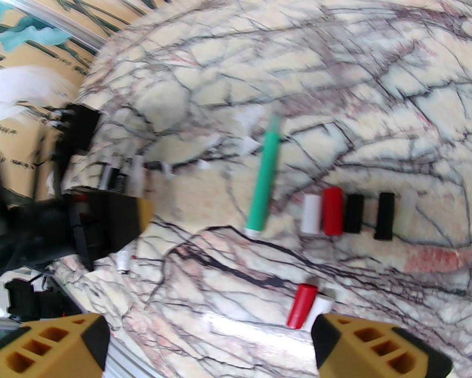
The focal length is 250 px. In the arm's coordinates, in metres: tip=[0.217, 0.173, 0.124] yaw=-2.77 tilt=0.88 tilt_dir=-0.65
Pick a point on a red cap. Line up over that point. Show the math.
Red cap: at (307, 292)
Spot straight below the gripper: (297, 278)
Offset right in the picture ≈ 0.012 m
Offset up in the picture ≈ -0.010 m
Picture right, in the arm's axes = (cos(yaw), sin(yaw)) = (cos(-2.77), sin(-2.77)) = (-0.932, -0.363)
Picture up, in the arm's axes = (-sin(yaw), cos(yaw)) = (0.363, -0.932)
Move = offset right · picture right + offset up · picture up = 0.012 · (-0.932, -0.363) + (-0.010) · (0.363, -0.932) = (-0.015, 0.005) m
Goal = tip + move = (0.217, 0.173) + (-0.015, 0.005) = (0.202, 0.178) m
Distance to move = √((-0.015)² + 0.005²) = 0.016 m
Lined up to begin with (within 0.02 m)? 0.016 < 0.02, so yes
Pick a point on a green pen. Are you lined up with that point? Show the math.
Green pen: at (263, 192)
Spot straight below the gripper: (297, 278)
Offset right in the picture ≈ -0.027 m
Offset up in the picture ≈ 0.078 m
Picture right, in the arm's axes = (cos(yaw), sin(yaw)) = (cos(-2.77), sin(-2.77)) = (-0.932, -0.363)
Picture up, in the arm's axes = (-sin(yaw), cos(yaw)) = (0.363, -0.932)
Move = offset right · picture right + offset up · picture up = -0.027 · (-0.932, -0.363) + 0.078 · (0.363, -0.932) = (0.053, -0.063) m
Goal = tip + move = (0.217, 0.173) + (0.053, -0.063) = (0.270, 0.110) m
Distance to move = √(0.053² + (-0.063)²) = 0.082 m
Lined up (within 0.02 m)? 0.082 ≥ 0.02, so no
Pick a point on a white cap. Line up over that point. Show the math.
White cap: at (312, 201)
Spot straight below the gripper: (297, 278)
Offset right in the picture ≈ 0.018 m
Offset up in the picture ≈ 0.063 m
Picture right, in the arm's axes = (cos(yaw), sin(yaw)) = (cos(-2.77), sin(-2.77)) = (-0.932, -0.363)
Picture up, in the arm's axes = (-sin(yaw), cos(yaw)) = (0.363, -0.932)
Move = offset right · picture right + offset up · picture up = 0.018 · (-0.932, -0.363) + 0.063 · (0.363, -0.932) = (0.006, -0.065) m
Goal = tip + move = (0.217, 0.173) + (0.006, -0.065) = (0.223, 0.108) m
Distance to move = √(0.006² + (-0.065)²) = 0.065 m
Lined up to begin with (within 0.02 m)? 0.065 ≥ 0.02, so no
